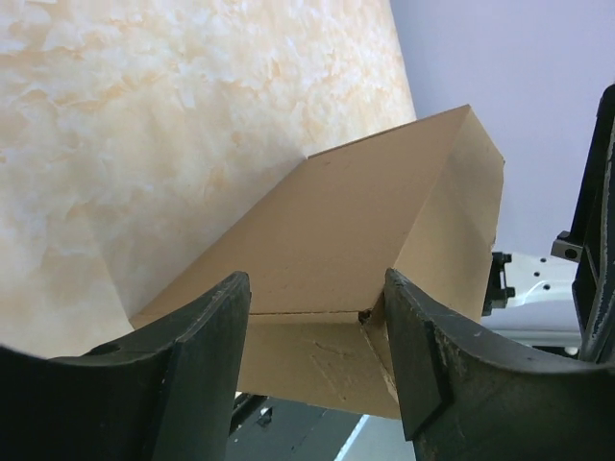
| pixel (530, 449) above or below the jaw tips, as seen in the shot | below |
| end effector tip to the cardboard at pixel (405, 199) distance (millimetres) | 90 |
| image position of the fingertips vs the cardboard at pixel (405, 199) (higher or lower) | lower |
